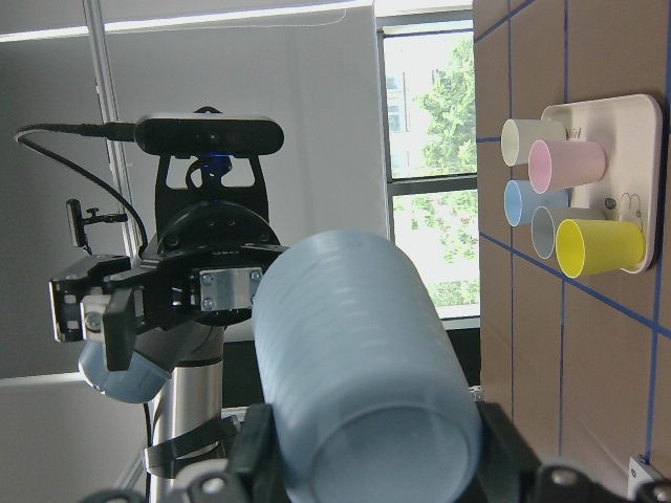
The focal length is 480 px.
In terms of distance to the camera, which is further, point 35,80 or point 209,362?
point 35,80

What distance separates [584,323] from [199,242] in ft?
2.277

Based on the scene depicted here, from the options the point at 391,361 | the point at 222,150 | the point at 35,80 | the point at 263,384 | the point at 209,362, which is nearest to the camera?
the point at 391,361

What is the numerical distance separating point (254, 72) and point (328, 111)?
1.210 feet

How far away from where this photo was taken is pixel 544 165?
2.210 ft

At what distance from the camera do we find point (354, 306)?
0.142 m

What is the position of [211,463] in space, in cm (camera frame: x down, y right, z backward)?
(22.6, -13.6, -50.7)

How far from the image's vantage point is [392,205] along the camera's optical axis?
2.416 metres

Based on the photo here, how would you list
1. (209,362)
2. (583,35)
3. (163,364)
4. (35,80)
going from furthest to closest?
(35,80) → (583,35) → (209,362) → (163,364)

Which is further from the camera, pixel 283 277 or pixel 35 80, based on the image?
pixel 35 80

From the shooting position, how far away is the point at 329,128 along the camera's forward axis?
7.302 ft

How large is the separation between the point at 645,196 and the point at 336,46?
70.61 inches

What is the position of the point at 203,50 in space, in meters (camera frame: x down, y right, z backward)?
(-0.867, -0.604, -2.122)

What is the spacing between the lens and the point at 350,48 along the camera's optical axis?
213.6cm

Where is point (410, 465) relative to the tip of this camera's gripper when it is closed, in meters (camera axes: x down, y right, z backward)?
(-0.002, 0.007, 0.031)

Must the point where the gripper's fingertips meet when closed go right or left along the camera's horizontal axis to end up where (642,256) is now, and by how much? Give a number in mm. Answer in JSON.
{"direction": "right", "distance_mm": 361}

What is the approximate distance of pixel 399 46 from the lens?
90.94 inches

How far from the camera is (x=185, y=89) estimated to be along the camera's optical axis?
216.5cm

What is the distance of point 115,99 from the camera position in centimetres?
120.8

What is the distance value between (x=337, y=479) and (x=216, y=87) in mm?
2254

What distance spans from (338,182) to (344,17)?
0.720 meters

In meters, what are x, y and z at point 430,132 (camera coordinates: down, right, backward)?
(-0.576, 0.441, -2.409)

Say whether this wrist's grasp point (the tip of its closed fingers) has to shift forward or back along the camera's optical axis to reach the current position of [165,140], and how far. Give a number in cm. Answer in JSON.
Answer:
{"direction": "forward", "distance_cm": 11.7}

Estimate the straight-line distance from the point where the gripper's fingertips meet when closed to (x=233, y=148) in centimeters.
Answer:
19.2

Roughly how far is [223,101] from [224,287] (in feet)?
6.970

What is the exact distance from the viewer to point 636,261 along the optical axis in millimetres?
601

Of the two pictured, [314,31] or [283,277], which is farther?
[314,31]
